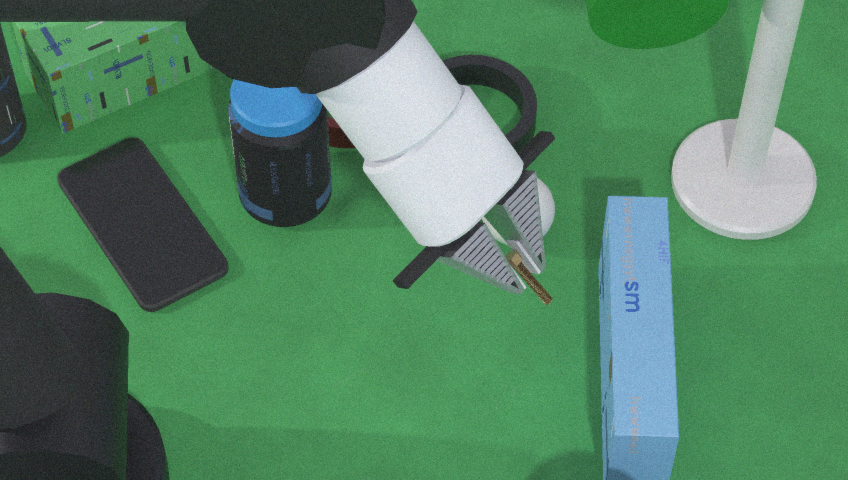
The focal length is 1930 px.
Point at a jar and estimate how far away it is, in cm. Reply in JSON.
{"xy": [280, 153], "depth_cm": 133.6}
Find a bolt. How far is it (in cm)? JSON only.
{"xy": [526, 274], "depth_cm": 112.1}
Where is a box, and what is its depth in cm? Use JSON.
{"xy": [103, 64], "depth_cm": 143.0}
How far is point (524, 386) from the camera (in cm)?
133.7
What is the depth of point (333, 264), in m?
1.396
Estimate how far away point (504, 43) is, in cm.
151.7
